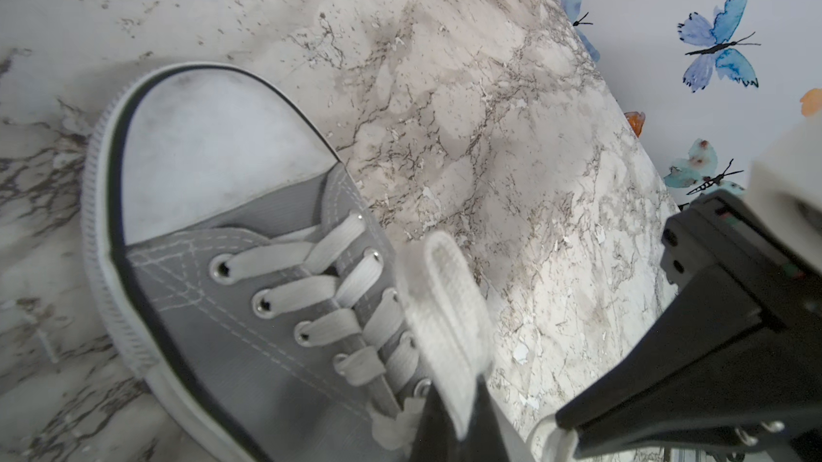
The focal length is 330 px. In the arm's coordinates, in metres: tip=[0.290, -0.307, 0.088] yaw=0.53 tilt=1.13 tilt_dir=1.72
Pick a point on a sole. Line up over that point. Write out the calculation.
Sole: pixel (129, 330)
Going straight down, the gripper lands at: (411, 391)
Error right in the image ~ -0.080 m
Error up in the image ~ 0.013 m
Image right, in the arm's axes = (cos(yaw), sin(yaw)) = (cos(0.53), sin(0.53)) = (0.863, 0.506)
Image up, in the arm's axes = (-sin(yaw), cos(yaw)) = (-0.506, 0.863)
Move = error right * image right + error up * image up = -0.080 * (0.863, 0.506) + 0.013 * (-0.506, 0.863) = (-0.076, -0.029) m
New position = tip + move = (0.290, -0.307) + (-0.076, -0.029) = (0.214, -0.336) m
Length of the move = sqrt((-0.076)**2 + (-0.029)**2) = 0.081 m
Lined up before moving (within 0.02 m)? 0.081 >= 0.02, so no
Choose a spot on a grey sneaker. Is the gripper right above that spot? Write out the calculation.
Grey sneaker: pixel (242, 255)
Going straight down, the gripper lands at: (411, 391)
Error right in the image ~ -0.059 m
Error up in the image ~ 0.034 m
Image right, in the arm's axes = (cos(yaw), sin(yaw)) = (cos(0.53), sin(0.53)) = (0.863, 0.506)
Image up, in the arm's axes = (-sin(yaw), cos(yaw)) = (-0.506, 0.863)
Move = error right * image right + error up * image up = -0.059 * (0.863, 0.506) + 0.034 * (-0.506, 0.863) = (-0.068, -0.001) m
New position = tip + move = (0.290, -0.307) + (-0.068, -0.001) = (0.222, -0.308) m
Length of the move = sqrt((-0.068)**2 + (-0.001)**2) = 0.068 m
Lined up (within 0.02 m)? 0.068 >= 0.02, so no
